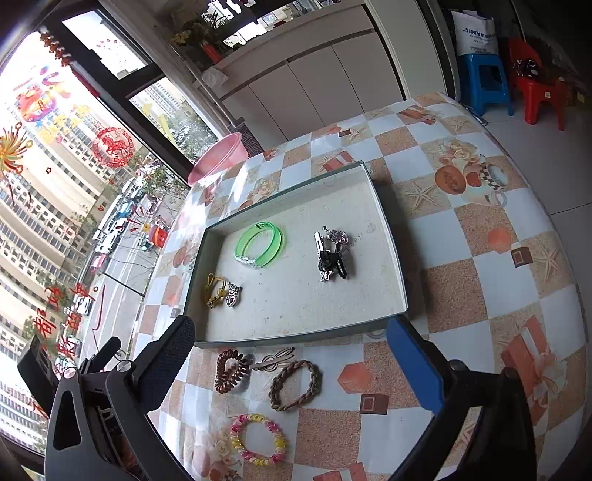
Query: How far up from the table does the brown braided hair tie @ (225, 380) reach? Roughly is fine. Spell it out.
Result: two centimetres
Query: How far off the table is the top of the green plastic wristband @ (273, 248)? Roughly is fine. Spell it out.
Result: two centimetres
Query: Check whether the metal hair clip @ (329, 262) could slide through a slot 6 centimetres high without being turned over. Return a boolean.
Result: true
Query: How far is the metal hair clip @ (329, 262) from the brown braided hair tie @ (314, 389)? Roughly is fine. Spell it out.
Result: thirteen centimetres
